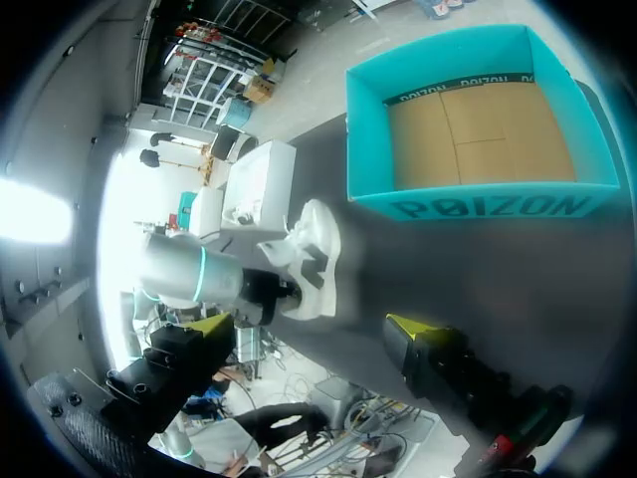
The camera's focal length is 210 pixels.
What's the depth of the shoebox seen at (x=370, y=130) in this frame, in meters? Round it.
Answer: 0.34
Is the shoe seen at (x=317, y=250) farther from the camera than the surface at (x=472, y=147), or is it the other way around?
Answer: shoe seen at (x=317, y=250)
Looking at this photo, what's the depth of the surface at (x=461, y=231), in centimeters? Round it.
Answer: 29
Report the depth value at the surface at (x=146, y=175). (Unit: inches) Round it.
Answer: 127
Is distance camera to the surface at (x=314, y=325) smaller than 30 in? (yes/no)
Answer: yes
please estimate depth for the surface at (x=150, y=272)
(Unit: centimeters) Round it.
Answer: 25
